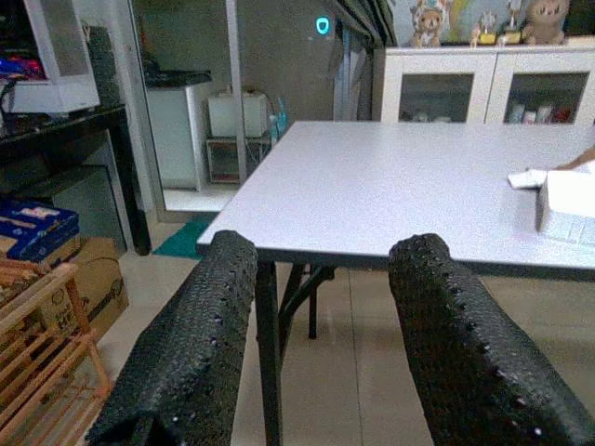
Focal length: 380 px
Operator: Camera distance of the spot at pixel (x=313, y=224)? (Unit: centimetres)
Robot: 45.8 cm from the camera.
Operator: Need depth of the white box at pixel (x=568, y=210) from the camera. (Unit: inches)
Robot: It's roughly 15.6 in from the lens.
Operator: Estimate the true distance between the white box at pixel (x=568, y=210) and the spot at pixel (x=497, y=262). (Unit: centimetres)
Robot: Around 10.8 cm.
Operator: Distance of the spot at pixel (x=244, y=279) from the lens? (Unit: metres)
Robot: Around 0.088 m.
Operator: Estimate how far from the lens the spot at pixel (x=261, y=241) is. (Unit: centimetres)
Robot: About 42.1 cm from the camera.
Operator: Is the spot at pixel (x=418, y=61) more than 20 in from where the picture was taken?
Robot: Yes.
